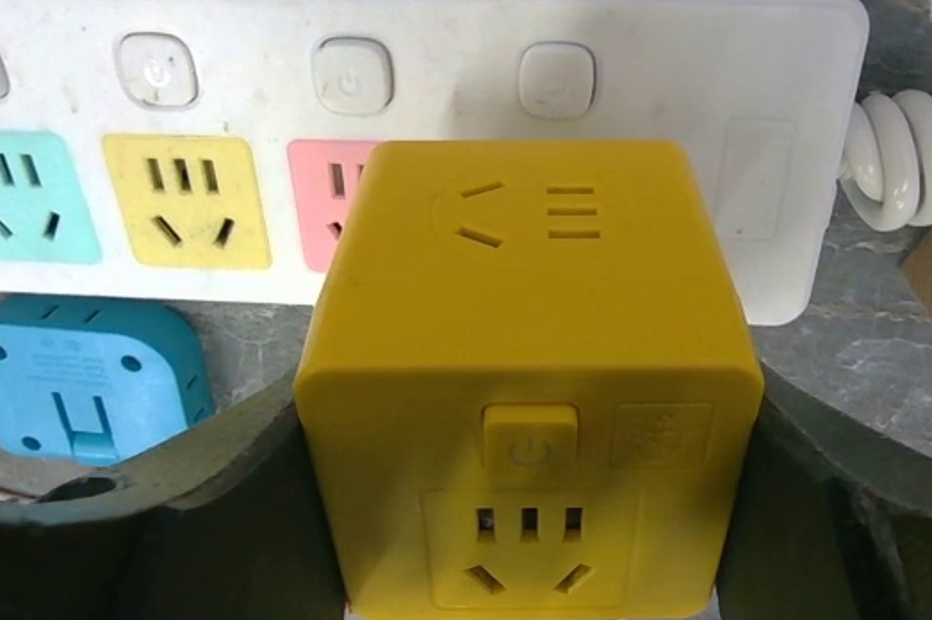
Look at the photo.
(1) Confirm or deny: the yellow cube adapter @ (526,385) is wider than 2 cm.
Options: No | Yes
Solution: Yes
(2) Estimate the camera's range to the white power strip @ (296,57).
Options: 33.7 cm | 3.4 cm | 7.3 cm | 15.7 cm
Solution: 15.7 cm
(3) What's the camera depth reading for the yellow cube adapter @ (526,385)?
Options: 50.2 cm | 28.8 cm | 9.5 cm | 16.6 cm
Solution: 9.5 cm
